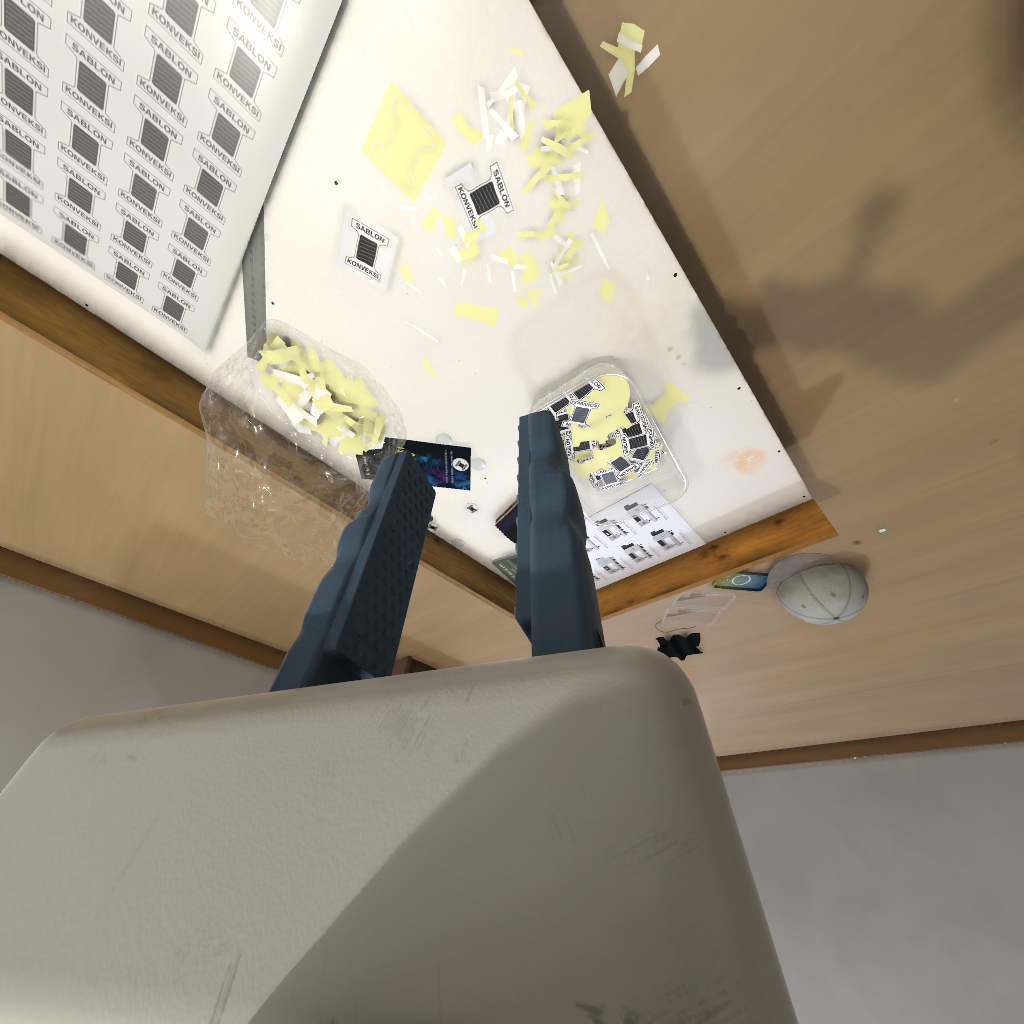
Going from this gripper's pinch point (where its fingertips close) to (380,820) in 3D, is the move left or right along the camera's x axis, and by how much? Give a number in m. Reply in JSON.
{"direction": "left", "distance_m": 0.021}

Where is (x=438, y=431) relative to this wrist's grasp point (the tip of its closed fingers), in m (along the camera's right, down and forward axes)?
(-0.124, -0.106, 0.489)

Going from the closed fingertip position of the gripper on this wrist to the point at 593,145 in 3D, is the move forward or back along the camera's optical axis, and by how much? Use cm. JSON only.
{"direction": "forward", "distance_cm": 24.1}

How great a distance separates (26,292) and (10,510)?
0.912 m

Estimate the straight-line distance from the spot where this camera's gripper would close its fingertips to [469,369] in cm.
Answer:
45.2

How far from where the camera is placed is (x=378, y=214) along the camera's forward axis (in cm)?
42.5

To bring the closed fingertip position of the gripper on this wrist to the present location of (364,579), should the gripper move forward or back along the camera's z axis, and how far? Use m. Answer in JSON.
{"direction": "back", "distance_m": 0.036}

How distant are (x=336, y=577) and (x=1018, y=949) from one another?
8.539 feet

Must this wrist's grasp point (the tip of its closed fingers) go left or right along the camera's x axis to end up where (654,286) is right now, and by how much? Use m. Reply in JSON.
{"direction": "right", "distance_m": 0.164}

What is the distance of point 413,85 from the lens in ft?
1.163

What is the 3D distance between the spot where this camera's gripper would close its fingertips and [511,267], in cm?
41.3

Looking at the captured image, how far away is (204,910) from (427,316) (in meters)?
0.547

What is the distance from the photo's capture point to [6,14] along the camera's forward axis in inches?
13.36

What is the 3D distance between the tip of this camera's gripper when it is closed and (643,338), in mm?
449

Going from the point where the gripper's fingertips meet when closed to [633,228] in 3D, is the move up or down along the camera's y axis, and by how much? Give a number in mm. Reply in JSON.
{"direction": "up", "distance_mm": 284}

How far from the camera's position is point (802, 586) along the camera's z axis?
94.8 cm

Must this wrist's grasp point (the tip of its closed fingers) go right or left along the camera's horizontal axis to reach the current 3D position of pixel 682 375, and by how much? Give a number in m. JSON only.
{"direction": "right", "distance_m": 0.230}

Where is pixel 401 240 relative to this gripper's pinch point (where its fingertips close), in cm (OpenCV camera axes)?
(-13.1, -28.6, 30.6)

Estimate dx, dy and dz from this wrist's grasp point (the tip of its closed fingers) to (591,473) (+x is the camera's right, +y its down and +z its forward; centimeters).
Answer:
(13.0, -4.1, 52.1)

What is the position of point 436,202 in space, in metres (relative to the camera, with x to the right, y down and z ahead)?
(-0.081, -0.332, 0.414)
